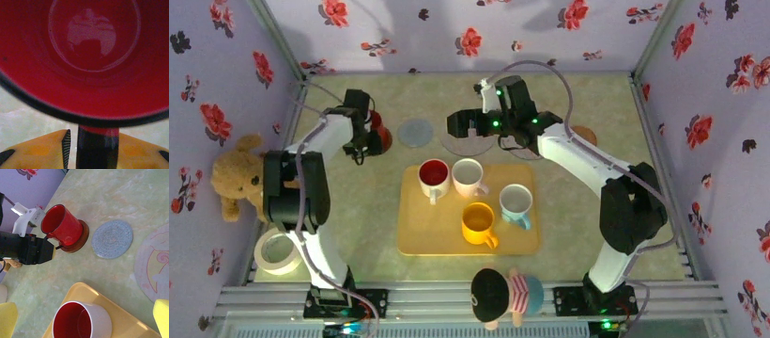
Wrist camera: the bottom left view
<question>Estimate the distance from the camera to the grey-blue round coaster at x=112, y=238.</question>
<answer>33.8 centimetres</answer>
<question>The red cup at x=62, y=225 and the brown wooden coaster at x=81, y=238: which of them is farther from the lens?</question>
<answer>The brown wooden coaster</answer>
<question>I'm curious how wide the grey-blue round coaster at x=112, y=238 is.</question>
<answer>10.6 centimetres</answer>
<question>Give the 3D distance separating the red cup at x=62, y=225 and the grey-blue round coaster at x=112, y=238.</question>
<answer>12.7 centimetres</answer>
